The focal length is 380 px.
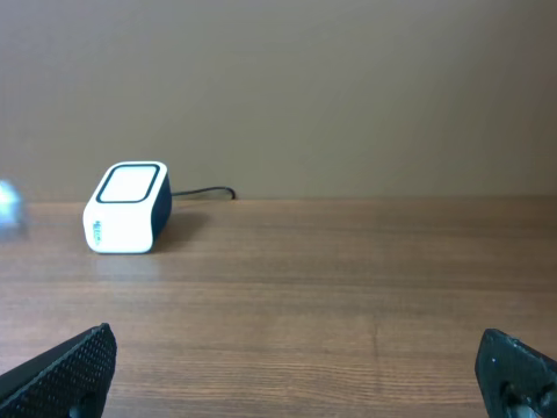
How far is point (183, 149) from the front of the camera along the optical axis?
2.013 feet

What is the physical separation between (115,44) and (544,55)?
61.4 cm

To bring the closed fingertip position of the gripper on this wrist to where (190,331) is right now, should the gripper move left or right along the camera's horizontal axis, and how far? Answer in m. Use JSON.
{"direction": "left", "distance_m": 0.088}

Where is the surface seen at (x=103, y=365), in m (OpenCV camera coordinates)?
(-0.042, 0.037, 0.092)

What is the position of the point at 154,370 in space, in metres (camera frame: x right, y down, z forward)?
(-0.104, 0.137, 0.324)

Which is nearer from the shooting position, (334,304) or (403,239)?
(334,304)

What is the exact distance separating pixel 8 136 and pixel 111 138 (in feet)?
0.56

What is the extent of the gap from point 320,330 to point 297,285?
0.07 metres

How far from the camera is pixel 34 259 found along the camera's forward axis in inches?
19.75

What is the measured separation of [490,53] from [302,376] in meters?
0.50

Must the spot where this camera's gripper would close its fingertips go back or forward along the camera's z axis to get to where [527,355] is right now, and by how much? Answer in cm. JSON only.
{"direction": "back", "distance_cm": 2.1}

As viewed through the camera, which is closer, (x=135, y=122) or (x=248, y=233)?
(x=248, y=233)

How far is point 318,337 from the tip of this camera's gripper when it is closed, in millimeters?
269

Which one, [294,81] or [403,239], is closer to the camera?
[403,239]

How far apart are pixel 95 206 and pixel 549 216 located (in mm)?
639

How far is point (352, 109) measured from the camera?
56.5 centimetres

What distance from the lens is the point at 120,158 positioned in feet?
2.06

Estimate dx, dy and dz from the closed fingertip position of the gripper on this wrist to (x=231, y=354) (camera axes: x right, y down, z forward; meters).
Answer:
(-0.046, 0.095, 0.241)

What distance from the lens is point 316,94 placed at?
56.0 cm

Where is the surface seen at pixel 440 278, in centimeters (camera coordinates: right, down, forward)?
(18.4, 7.9, 41.9)

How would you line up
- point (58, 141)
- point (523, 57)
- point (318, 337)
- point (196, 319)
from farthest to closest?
point (58, 141)
point (523, 57)
point (196, 319)
point (318, 337)

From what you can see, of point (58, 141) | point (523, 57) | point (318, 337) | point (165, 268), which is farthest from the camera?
point (58, 141)

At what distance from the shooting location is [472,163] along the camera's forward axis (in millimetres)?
588

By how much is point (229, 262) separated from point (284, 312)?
117 mm

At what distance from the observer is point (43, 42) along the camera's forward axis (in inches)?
21.88

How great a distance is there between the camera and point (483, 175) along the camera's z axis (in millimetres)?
597

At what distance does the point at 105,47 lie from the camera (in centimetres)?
55.2
